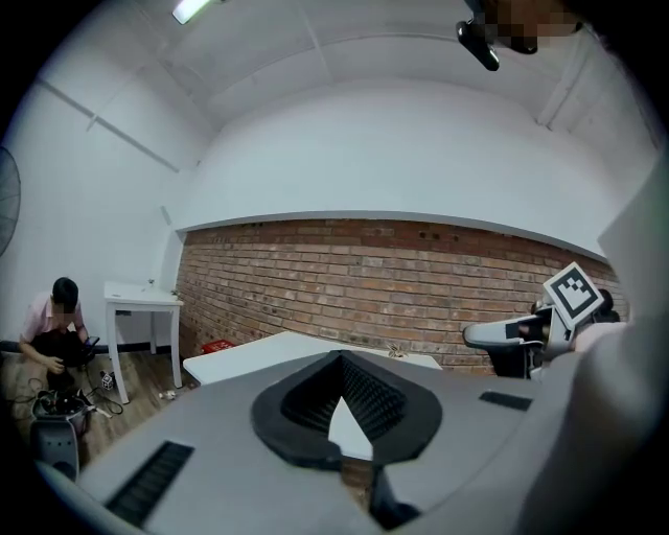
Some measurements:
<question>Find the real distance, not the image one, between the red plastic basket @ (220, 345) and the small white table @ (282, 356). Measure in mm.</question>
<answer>703</answer>
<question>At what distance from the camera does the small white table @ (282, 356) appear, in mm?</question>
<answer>549</answer>
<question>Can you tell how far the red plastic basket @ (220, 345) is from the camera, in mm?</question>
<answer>875</answer>
